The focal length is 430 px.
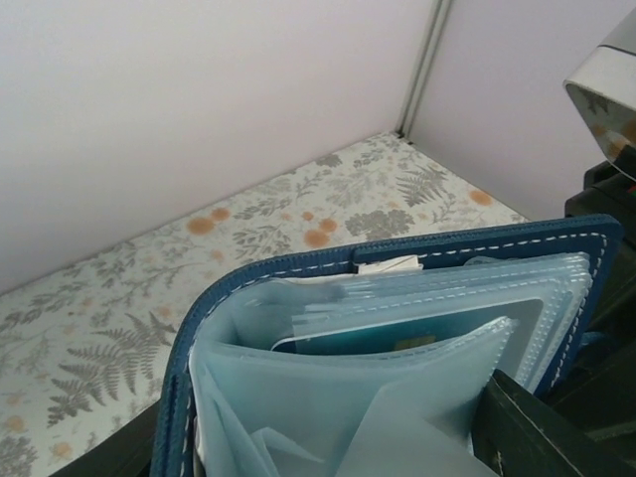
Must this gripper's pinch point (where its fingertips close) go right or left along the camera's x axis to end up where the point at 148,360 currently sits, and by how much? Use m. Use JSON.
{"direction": "left", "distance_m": 0.203}

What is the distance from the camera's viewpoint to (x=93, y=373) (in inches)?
19.36

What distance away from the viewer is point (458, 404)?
8.1cm

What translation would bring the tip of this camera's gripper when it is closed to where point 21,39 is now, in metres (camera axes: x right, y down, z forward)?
(-0.278, -0.216, 0.310)

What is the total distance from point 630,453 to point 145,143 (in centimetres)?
57.4

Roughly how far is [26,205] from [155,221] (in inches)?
6.93

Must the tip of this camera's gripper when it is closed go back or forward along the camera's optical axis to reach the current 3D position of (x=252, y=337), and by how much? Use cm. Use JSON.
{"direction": "back", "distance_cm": 1.8}

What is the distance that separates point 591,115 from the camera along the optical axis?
10.6 centimetres

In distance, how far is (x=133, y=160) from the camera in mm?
568

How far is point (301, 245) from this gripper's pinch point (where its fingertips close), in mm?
583

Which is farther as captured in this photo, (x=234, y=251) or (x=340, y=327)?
(x=234, y=251)

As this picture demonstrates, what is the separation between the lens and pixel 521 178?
2.824 ft

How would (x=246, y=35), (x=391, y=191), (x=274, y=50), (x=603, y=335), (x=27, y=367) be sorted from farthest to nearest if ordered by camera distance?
(x=391, y=191) → (x=274, y=50) → (x=246, y=35) → (x=27, y=367) → (x=603, y=335)

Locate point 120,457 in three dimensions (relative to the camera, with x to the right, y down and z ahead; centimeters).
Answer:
(-2.7, 3.0, 5.9)

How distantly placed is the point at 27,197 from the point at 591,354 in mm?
561

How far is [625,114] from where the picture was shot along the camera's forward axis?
89 mm

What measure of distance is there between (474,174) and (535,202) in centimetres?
14.1

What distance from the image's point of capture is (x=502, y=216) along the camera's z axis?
0.802 m

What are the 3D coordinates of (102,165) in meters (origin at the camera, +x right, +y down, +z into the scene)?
(-0.263, -0.090, 0.541)

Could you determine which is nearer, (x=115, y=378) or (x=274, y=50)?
(x=115, y=378)

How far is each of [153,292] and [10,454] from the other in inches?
8.60

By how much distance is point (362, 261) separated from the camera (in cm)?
7.9

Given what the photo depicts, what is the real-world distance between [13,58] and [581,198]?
0.484 metres

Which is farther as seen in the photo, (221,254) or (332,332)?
(221,254)

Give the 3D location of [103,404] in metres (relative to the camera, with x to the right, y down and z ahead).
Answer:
(-0.227, 0.177, 0.468)

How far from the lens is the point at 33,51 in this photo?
41.7 centimetres

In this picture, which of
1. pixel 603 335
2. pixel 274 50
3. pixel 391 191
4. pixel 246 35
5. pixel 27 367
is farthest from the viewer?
pixel 391 191
